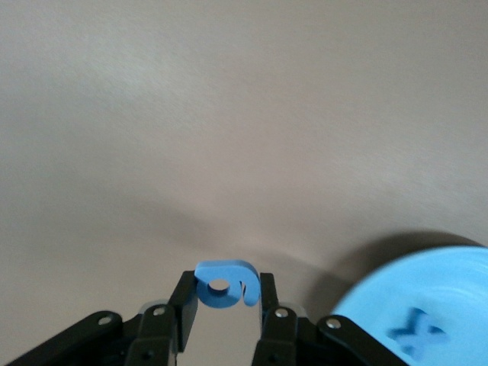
Hit the blue plate located at <422, 304> sideways toward the farthest side edge of the frame. Which way is that, right or left?
Answer: Left
To push the blue plate located at <422, 304> off the nearer of the photo's left and right edges, which side of it do I poke, right or left?
Answer: Left
